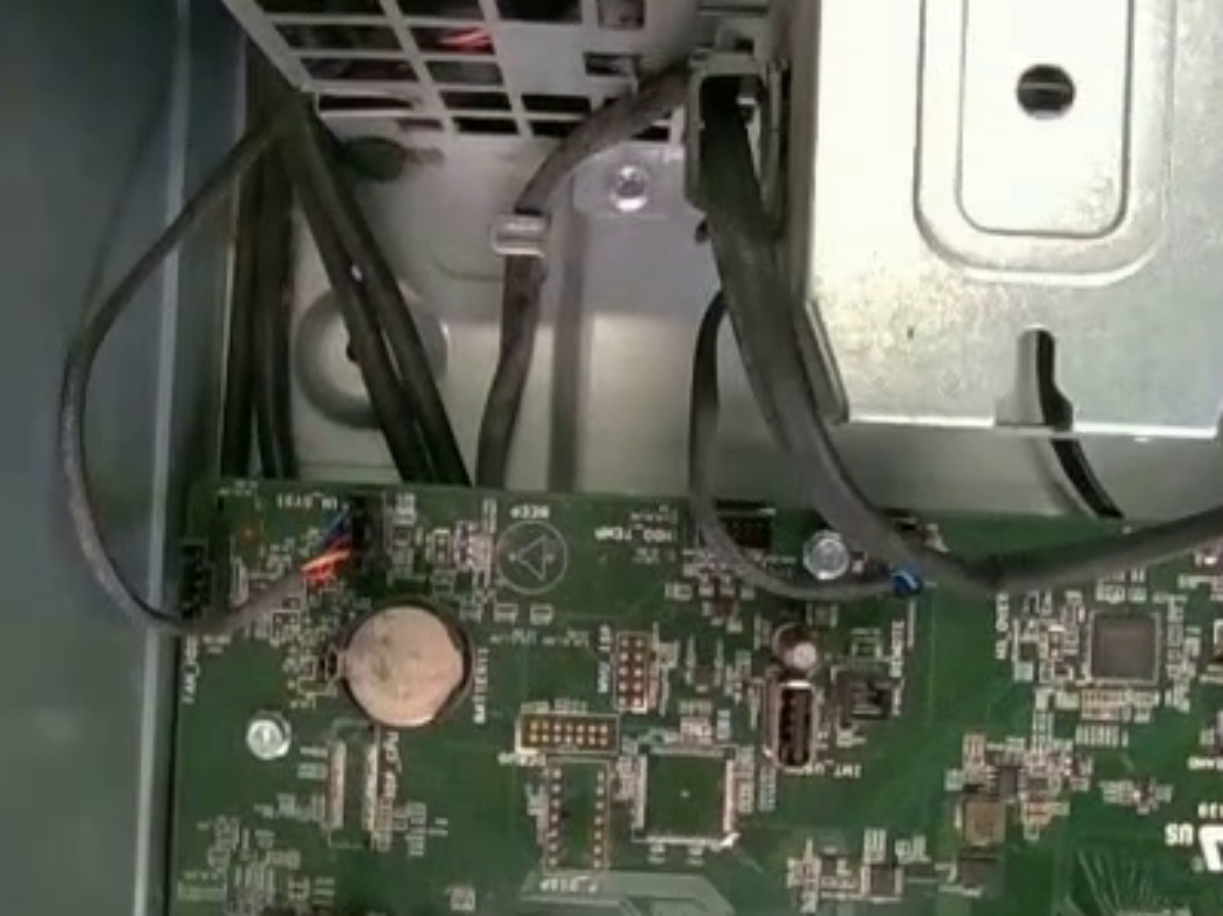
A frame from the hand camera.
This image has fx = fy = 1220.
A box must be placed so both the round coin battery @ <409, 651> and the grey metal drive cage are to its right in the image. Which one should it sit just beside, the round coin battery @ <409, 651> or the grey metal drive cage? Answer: the round coin battery
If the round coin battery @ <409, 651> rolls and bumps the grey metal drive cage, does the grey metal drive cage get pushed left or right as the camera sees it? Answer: right
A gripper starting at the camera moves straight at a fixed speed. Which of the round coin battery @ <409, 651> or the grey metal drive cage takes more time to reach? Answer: the round coin battery
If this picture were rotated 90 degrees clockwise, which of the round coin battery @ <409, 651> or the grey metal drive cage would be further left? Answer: the round coin battery
